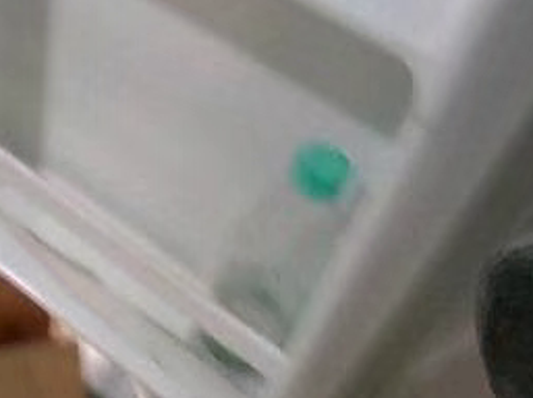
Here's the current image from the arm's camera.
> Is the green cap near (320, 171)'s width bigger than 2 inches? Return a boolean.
False
